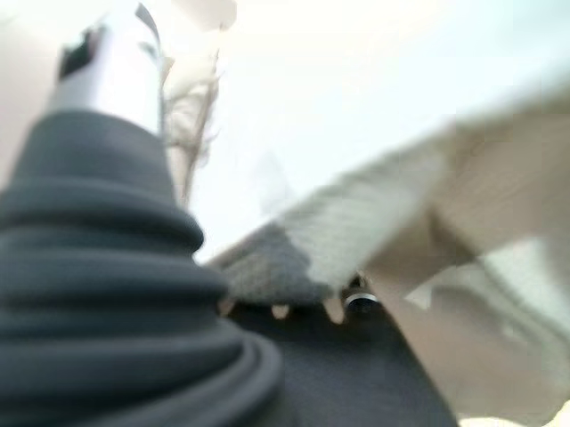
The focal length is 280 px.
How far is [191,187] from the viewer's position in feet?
2.90

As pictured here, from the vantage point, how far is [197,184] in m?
0.86

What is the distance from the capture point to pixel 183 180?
89.9 centimetres

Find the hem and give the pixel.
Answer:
(356, 223)
